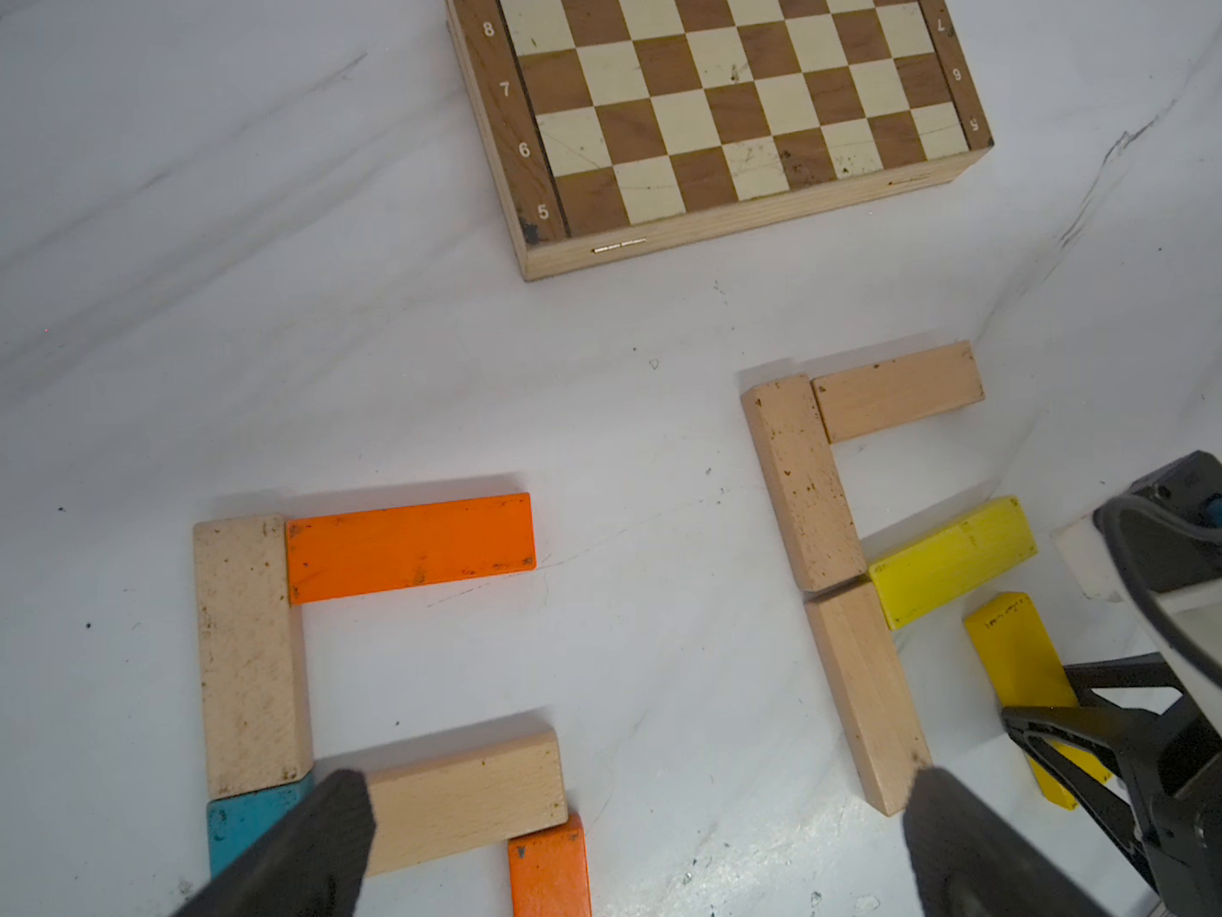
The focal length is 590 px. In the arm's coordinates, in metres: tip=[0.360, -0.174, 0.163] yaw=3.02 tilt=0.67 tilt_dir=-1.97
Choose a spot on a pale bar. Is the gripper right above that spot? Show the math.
Pale bar: at (898, 390)
Spot straight below the gripper: (563, 669)
Offset right in the image ~ 0.154 m
Offset up in the image ~ 0.117 m
Image right, in the arm's axes = (cos(yaw), sin(yaw)) = (cos(3.02), sin(3.02)) = (-0.993, 0.121)
Image up, in the arm's axes = (-sin(yaw), cos(yaw)) = (-0.121, -0.993)
Move = offset right * image right + offset up * image up = 0.154 * (-0.993, 0.121) + 0.117 * (-0.121, -0.993) = (-0.167, -0.098) m
Goal = tip + move = (0.360, -0.174) + (-0.167, -0.098) = (0.193, -0.272) m
Distance to move = sqrt((-0.167)**2 + (-0.098)**2) = 0.194 m
Lined up (within 0.02 m)? 0.194 >= 0.02, so no
